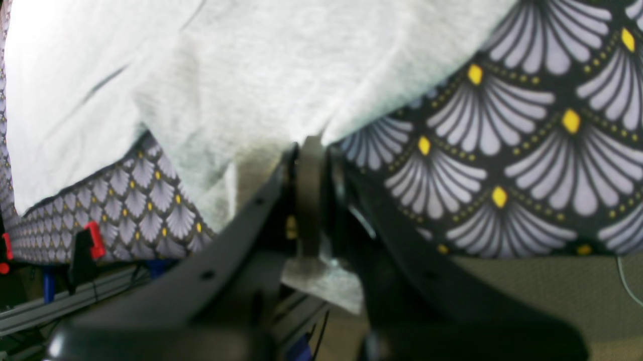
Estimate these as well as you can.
* **the spot at pixel (114, 43) camera range:** 8 in
* **nearest to cam (the spot at pixel (58, 118)|the spot at pixel (482, 55)):** The spot at pixel (482, 55)
* **the spot at pixel (260, 257) camera depth:** 3 in
